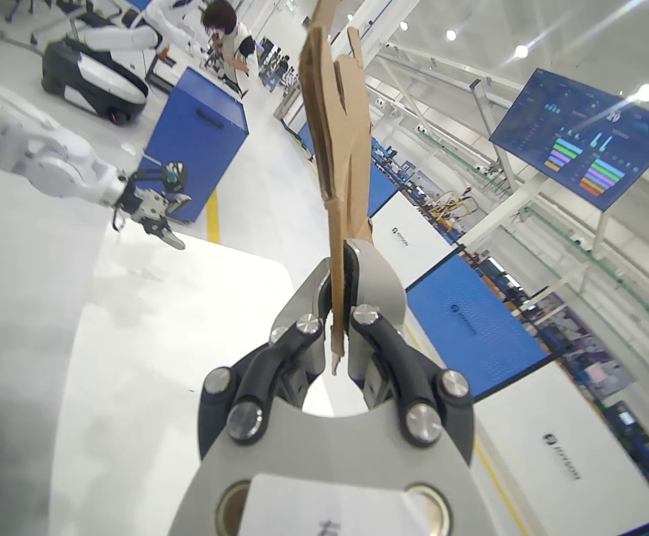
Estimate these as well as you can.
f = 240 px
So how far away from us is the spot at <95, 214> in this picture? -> Approx. 1288 mm.
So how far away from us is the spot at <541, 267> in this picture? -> Approx. 4005 mm.
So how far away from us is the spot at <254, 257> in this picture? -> Approx. 967 mm.
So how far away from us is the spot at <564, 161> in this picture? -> Approx. 2574 mm.
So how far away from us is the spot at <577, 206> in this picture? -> Approx. 3831 mm.
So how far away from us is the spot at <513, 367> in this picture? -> Approx. 2432 mm.
